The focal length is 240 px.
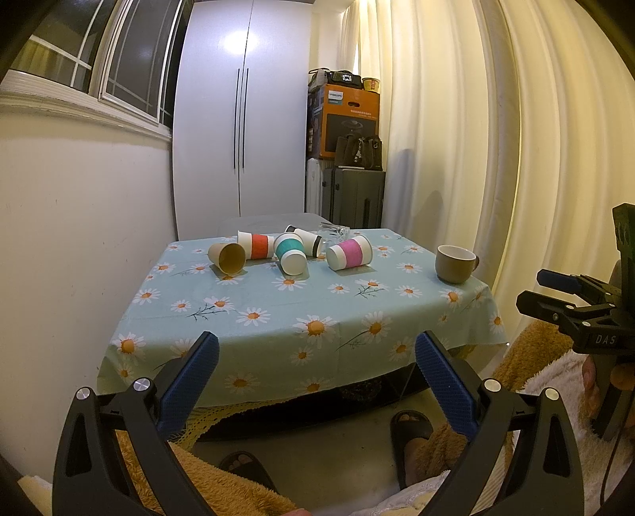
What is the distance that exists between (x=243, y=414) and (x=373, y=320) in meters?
0.46

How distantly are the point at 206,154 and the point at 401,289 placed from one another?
5.377ft

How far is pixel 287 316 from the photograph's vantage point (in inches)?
15.35

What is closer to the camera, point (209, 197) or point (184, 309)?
point (184, 309)

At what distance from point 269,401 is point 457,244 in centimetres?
108.4

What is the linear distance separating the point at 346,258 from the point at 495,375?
0.39 meters

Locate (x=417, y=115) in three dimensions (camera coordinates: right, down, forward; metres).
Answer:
(0.550, -0.835, 1.098)

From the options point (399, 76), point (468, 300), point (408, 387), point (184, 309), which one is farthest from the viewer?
point (399, 76)

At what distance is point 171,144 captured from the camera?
1.41m

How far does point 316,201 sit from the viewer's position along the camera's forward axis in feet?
5.75

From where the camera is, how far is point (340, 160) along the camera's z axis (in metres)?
1.45

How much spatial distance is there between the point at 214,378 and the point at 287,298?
192mm

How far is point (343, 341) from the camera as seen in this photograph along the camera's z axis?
1.266ft

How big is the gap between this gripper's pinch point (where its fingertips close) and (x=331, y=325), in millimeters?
255

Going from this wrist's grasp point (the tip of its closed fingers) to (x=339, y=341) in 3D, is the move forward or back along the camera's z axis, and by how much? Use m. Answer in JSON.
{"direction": "forward", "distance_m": 0.253}

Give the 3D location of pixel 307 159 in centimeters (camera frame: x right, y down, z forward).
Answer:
(-8.6, -82.5, 179.2)

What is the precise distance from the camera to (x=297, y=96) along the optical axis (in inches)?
60.02

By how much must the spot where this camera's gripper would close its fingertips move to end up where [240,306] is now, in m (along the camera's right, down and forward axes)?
(-0.134, 0.037, 0.276)

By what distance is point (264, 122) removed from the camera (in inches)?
60.56

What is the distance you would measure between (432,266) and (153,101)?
170.3cm

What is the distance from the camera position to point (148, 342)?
293mm

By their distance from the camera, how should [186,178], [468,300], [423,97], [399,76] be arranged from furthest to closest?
1. [186,178]
2. [399,76]
3. [423,97]
4. [468,300]

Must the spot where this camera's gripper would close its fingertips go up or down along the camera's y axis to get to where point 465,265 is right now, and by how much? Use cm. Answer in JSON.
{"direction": "up", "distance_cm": 3.5}

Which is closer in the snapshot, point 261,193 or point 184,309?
point 184,309

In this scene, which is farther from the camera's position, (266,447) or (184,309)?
(266,447)

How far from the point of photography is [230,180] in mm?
1633

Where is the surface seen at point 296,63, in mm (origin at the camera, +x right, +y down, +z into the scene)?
(-170, -1545, 1397)
